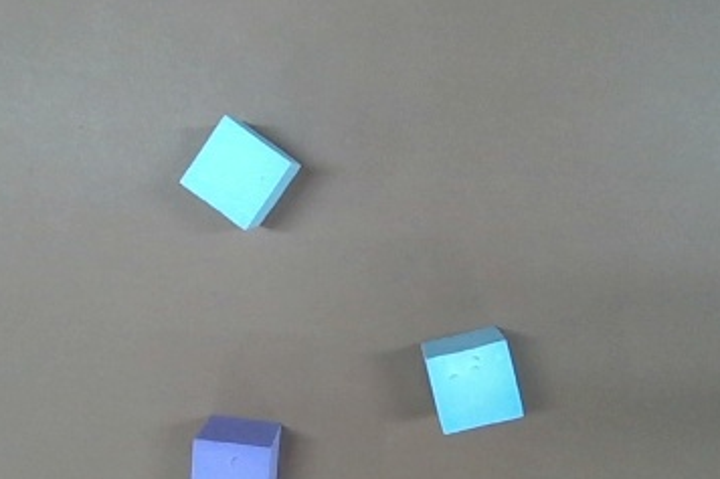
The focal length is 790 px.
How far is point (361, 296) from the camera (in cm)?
63.1
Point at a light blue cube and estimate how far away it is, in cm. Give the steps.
Location: (468, 366)
Edge pixels: (462, 335), (484, 425)
Apparent size = sqrt((484 - 462)**2 + (425 - 335)**2) = 93 px
Physical size ~ 7.0 cm
Depth = focal length * physical size / apparent size = 790 * 7.0 / 93 = 59.5 cm
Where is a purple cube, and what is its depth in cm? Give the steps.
Location: (235, 451)
Edge pixels: (193, 463), (276, 470)
Apparent size = sqrt((276 - 193)**2 + (470 - 463)**2) = 83 px
Physical size ~ 6.4 cm
Depth = focal length * physical size / apparent size = 790 * 6.4 / 83 = 60.9 cm
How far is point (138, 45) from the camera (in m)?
0.61
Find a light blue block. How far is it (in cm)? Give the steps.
Location: (239, 172)
Edge pixels: (203, 148), (276, 199)
Apparent size = sqrt((276 - 203)**2 + (199 - 148)**2) = 89 px
Physical size ~ 6.4 cm
Depth = focal length * physical size / apparent size = 790 * 6.4 / 89 = 56.8 cm
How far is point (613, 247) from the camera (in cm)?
60.7
